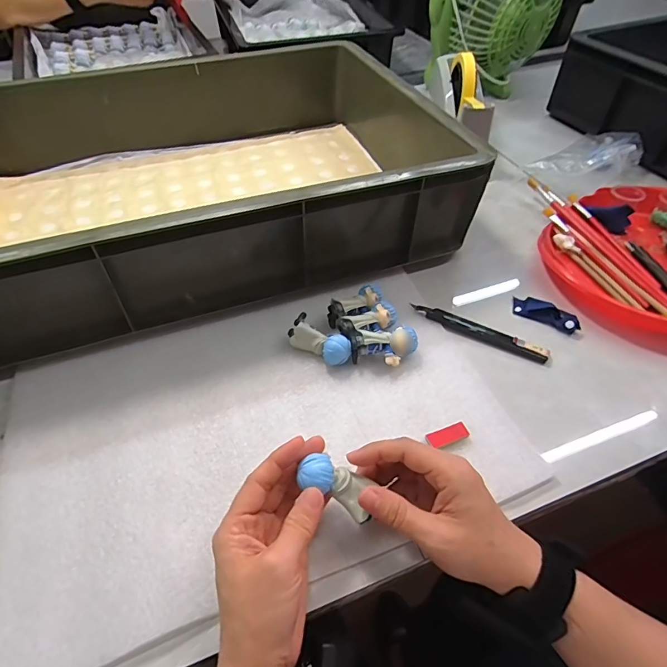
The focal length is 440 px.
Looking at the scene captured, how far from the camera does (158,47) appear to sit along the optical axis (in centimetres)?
91.3

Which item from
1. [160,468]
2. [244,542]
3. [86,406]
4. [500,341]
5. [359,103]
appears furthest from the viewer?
[359,103]

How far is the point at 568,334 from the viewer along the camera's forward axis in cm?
44.1

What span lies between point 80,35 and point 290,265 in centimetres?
87.9

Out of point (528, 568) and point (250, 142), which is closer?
point (528, 568)

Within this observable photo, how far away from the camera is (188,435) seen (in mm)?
369

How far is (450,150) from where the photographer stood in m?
0.480

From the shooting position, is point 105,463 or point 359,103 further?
point 359,103

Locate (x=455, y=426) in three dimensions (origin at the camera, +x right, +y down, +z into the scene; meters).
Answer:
(0.103, 0.079, 0.370)

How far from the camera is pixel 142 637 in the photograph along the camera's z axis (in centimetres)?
27.2

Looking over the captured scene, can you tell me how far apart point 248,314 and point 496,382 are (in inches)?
9.94

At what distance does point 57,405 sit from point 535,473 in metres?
0.408

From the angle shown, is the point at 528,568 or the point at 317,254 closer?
the point at 528,568

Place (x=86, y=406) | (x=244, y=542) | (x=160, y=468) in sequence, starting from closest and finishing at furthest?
(x=244, y=542)
(x=160, y=468)
(x=86, y=406)

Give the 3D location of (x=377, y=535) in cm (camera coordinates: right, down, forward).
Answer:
(3.2, 14.6, 31.5)

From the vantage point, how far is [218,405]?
389 mm

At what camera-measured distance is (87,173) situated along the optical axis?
25.21 inches

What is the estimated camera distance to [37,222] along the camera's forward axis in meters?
0.562

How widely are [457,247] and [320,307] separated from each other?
18.5cm

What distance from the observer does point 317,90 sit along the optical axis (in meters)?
0.722

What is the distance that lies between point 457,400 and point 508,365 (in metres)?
0.070

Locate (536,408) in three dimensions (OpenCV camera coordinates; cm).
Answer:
(17.9, 6.6, 38.6)

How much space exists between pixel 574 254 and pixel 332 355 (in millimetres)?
322
